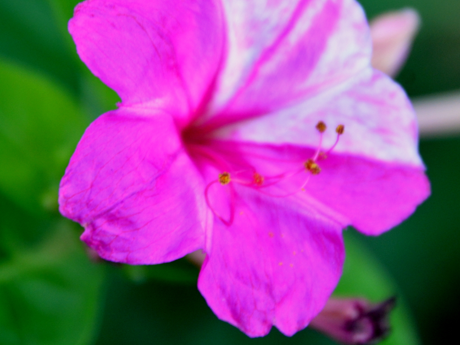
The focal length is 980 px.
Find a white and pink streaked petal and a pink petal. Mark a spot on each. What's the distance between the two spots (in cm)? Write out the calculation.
White and pink streaked petal: at (350, 109), depth ≈ 6.8 cm
Pink petal: at (356, 160), depth ≈ 6.7 cm
Difference across the image ≈ 0.4 cm
Depth difference = 6.8 - 6.7 = 0.1 cm
Total distance = √(difference across the image² + depth difference²) = √(0.4² + 0.1²) = 0.4 cm
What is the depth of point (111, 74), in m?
0.058
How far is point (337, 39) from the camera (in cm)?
6.8
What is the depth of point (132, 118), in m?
0.059
